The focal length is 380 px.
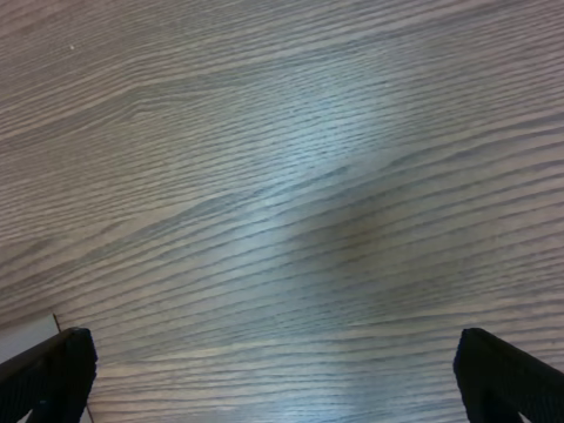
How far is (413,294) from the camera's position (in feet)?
0.941

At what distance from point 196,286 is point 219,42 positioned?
0.192 metres

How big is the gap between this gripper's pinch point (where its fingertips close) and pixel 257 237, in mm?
205

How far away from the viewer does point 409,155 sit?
0.911ft

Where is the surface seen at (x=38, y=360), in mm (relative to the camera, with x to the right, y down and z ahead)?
(-48, 29, 73)

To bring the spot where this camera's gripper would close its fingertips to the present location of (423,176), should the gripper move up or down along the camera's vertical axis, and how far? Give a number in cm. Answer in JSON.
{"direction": "up", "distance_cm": 5.9}

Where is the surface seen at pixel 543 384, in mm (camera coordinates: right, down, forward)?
(45, 30, 67)

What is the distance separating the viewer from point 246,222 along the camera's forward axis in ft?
0.980

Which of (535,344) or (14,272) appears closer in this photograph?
(535,344)

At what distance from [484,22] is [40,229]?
38.3 centimetres

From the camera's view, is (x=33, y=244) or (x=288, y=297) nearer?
(x=288, y=297)

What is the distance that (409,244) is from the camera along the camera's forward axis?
28.4cm

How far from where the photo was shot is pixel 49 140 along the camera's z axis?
1.032ft

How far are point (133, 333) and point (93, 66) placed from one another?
0.737 feet

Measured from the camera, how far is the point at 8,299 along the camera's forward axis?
33.5 centimetres

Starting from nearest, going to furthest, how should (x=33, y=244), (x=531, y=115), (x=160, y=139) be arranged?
(x=531, y=115), (x=160, y=139), (x=33, y=244)

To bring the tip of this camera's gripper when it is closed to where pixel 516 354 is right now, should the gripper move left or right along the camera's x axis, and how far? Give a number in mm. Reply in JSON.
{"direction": "right", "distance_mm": 50}

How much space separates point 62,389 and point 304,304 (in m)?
0.229

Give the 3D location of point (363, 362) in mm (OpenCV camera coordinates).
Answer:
(63, 117, 297)

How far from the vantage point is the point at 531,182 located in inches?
10.58

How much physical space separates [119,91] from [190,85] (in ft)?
0.201

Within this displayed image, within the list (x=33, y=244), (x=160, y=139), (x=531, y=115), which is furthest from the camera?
(x=33, y=244)

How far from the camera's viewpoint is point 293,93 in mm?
284

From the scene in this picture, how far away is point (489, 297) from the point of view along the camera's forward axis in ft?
0.918

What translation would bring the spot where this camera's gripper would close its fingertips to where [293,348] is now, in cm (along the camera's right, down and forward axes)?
(1.2, 7.4, 20.8)

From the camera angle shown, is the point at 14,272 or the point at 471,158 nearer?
the point at 471,158

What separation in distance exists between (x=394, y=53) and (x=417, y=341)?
0.695ft
